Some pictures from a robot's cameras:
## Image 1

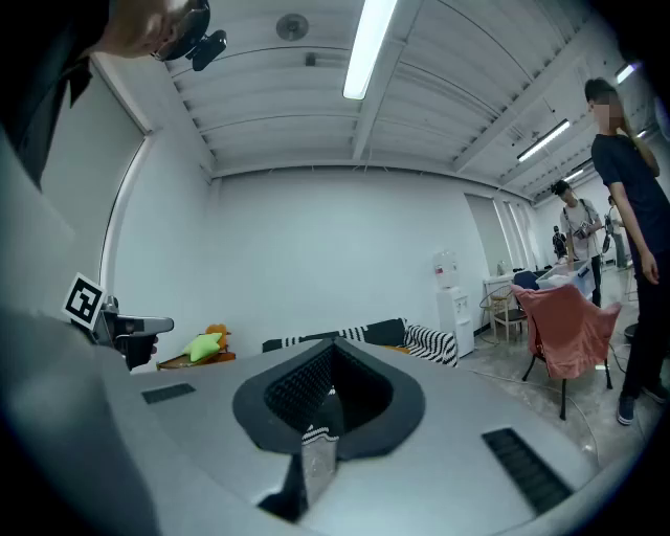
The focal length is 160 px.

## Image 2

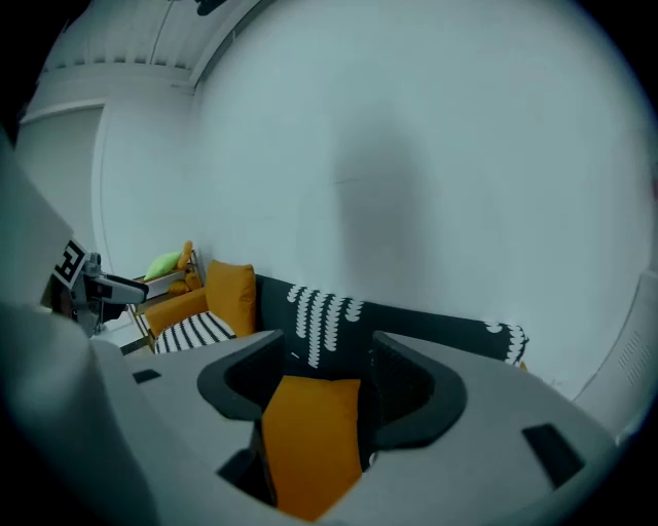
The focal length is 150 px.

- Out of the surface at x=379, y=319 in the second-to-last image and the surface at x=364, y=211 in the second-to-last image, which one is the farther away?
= surface at x=364, y=211 in the second-to-last image
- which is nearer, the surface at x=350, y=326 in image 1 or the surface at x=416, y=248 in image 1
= surface at x=350, y=326 in image 1
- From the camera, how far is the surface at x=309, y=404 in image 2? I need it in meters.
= 0.30
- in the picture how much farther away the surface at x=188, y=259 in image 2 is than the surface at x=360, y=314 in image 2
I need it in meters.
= 0.60
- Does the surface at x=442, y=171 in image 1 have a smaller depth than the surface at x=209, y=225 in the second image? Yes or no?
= No.
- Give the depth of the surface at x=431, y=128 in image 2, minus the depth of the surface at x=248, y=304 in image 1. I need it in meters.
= -1.24
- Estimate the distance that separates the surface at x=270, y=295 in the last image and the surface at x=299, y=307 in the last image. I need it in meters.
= 0.18
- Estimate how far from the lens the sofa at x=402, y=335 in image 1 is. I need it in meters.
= 1.52
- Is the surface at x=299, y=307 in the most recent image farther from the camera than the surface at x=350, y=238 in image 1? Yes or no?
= No.
